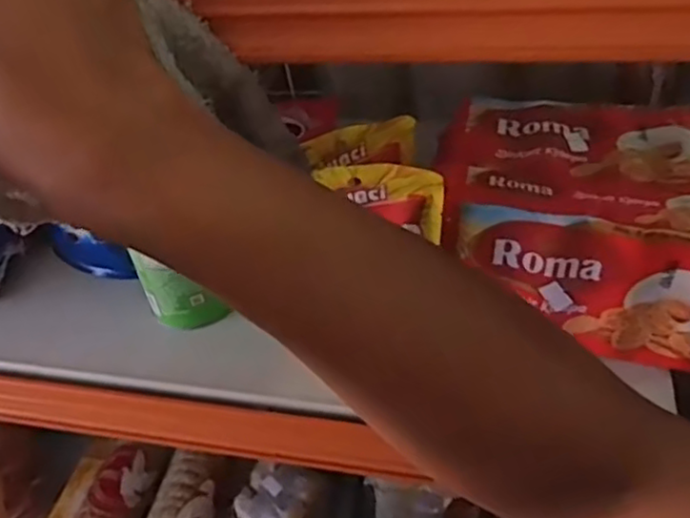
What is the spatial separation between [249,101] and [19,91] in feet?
0.260

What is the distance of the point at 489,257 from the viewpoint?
1.335 feet

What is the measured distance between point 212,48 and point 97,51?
0.162 feet

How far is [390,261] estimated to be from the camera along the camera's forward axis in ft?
0.701

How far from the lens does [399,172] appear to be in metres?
0.365

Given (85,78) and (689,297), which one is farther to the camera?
(689,297)

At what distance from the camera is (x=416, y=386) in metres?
0.210

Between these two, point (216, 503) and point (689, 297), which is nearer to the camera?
point (689, 297)

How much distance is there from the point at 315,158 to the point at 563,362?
21.5 cm

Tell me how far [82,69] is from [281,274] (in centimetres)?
8.0

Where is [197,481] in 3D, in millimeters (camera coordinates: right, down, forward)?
(-144, 218, 678)

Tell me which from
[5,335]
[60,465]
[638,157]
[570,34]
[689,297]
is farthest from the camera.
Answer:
[60,465]

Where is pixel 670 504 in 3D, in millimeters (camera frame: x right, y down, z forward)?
(107, 80, 220)

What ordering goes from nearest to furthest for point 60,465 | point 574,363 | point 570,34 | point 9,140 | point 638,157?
1. point 9,140
2. point 570,34
3. point 574,363
4. point 638,157
5. point 60,465

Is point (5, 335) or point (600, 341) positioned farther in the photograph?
point (5, 335)

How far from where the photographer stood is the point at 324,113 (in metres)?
0.501

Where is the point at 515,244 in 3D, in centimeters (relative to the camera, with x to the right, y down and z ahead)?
(10.4, -0.9, 40.0)

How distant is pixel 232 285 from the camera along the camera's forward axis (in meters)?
0.199

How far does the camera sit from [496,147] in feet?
1.493

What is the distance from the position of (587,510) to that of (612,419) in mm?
34

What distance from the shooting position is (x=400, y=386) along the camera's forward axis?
211 mm

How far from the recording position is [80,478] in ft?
2.499

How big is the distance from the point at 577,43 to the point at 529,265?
21.4 cm
